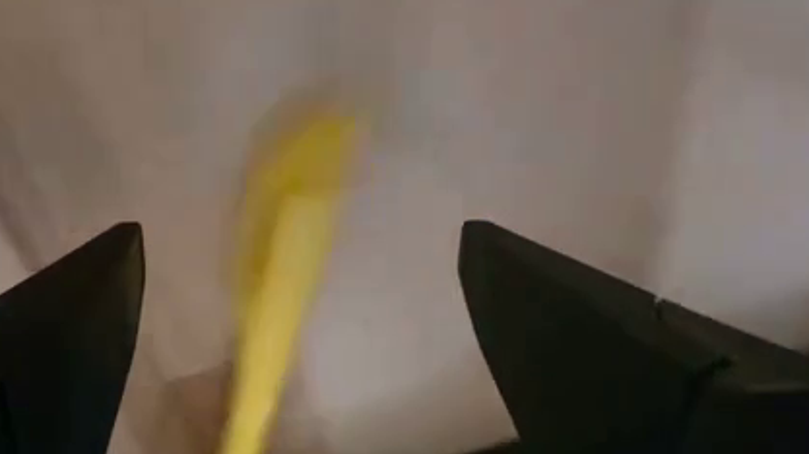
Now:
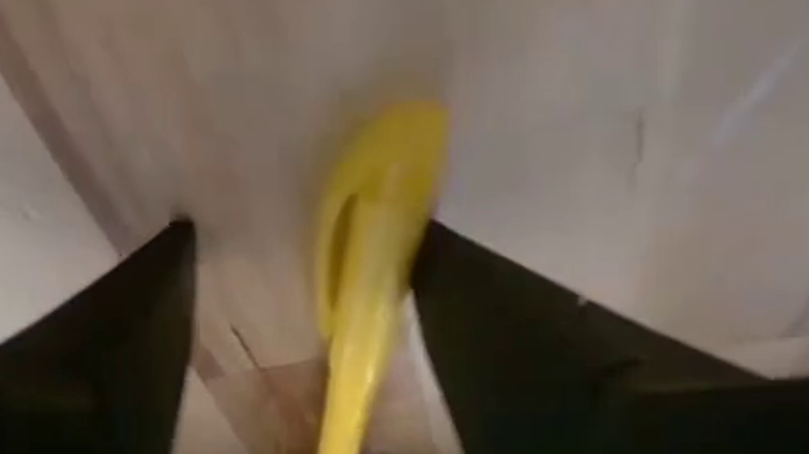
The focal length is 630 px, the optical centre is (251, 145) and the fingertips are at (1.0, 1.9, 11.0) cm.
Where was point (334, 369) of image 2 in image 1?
[242, 373]
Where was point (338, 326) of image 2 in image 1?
[254, 325]
